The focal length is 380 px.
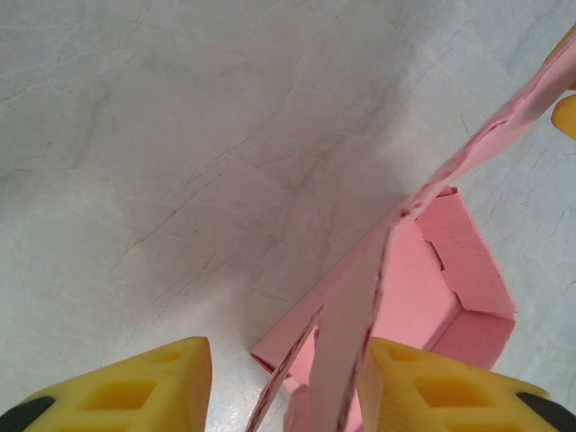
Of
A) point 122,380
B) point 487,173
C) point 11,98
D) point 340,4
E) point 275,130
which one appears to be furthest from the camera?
point 487,173

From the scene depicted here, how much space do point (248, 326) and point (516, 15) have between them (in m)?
0.37

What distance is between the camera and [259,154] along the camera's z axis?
0.692 ft

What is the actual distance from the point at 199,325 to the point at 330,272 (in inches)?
3.34

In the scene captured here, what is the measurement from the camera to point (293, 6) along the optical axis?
0.23m

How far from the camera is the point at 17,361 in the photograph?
0.15m

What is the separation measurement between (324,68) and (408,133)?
8.0cm

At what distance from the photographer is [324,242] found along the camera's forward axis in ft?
0.75

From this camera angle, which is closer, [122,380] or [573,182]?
[122,380]

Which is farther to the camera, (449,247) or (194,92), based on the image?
(449,247)

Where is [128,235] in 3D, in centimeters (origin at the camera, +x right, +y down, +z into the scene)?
(-7.6, 0.9, 17.5)

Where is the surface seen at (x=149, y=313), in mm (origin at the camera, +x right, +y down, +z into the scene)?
(-67, 47, 178)

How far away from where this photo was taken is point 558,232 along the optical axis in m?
0.36

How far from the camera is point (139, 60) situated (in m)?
0.18

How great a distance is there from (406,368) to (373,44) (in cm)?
24.0

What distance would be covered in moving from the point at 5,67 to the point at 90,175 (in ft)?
0.18

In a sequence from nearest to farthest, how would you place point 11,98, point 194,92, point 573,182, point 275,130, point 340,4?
point 11,98, point 194,92, point 275,130, point 340,4, point 573,182

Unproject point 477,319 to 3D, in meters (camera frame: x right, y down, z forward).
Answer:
(0.138, 0.075, 0.273)

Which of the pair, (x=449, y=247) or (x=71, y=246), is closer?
(x=71, y=246)

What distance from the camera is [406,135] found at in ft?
0.88

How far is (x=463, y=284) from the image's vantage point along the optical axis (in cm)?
26.9

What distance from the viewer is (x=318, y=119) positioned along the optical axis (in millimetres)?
232

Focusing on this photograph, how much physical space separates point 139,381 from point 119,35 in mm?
168
